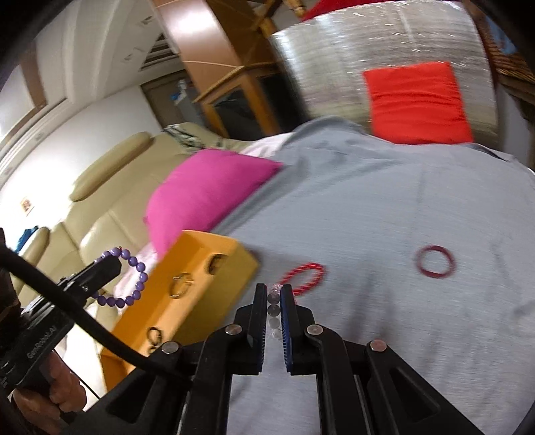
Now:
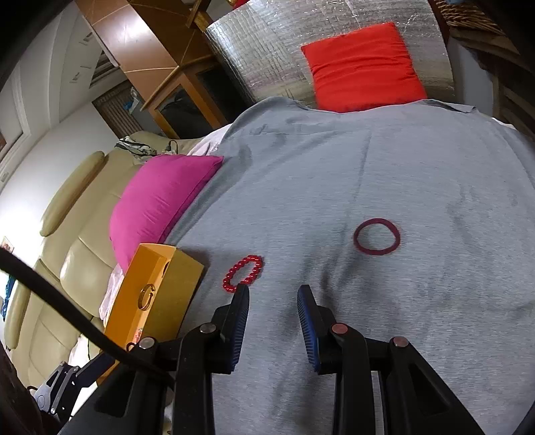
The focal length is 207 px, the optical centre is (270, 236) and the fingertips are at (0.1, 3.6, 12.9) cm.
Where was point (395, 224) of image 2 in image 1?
[449, 252]
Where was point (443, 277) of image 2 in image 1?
[484, 303]
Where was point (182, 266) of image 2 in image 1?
[239, 260]
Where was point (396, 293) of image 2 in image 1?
[447, 312]
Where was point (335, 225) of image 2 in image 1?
[396, 246]
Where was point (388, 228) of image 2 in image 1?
[443, 255]
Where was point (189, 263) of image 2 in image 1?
[245, 259]
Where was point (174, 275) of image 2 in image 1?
[230, 268]
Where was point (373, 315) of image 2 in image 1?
[428, 329]
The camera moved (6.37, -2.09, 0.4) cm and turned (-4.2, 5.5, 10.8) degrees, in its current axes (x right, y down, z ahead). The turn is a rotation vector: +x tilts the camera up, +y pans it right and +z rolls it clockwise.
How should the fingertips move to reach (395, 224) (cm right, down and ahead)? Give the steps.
Match in image 1: (449, 252)
Lens distortion: too large to triangulate
Depth by eye: about 20.9 cm
Right of the camera: about 14.5 cm
Down from the camera: about -1.5 cm
Offset = (right, down, depth) - fingertips = (14.5, -1.5, 20.9) - (0.1, 3.6, 12.9) = (14.4, -5.1, 8.0) cm
Between the fingers? no
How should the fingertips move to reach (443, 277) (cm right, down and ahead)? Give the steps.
Match in image 1: (484, 303)
Lens distortion: large, but it has little effect on this depth
Corrected for the turn = (484, 303) rotated by (4.2, -5.5, -10.8) degrees = (450, 247)
Shift in y = 247 - 277 = -30 px
Pixels from centre = 247 - 236 = 11 px
Depth = (focal length * move down - pixels from centre * move ahead) / shift = (207 * (-2.09) - 11 * 0.4) / (-30) = (-432.63 - 4.4) / (-30) = -437.03 / (-30) = 14.6 cm
Right of the camera: about 16.9 cm
Down from the camera: about 4.0 cm
Offset = (right, down, depth) - fingertips = (16.9, 4.0, 14.6) - (0.1, 3.6, 12.9) = (16.8, 0.4, 1.7) cm
Between the fingers? no
